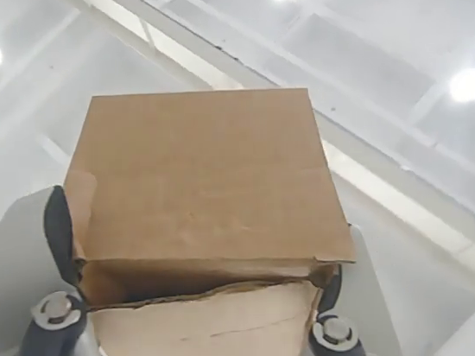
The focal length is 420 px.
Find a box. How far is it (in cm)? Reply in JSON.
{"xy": [213, 232], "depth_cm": 10.9}
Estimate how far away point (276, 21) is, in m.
5.750
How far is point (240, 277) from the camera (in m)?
0.109
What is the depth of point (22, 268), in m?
0.097
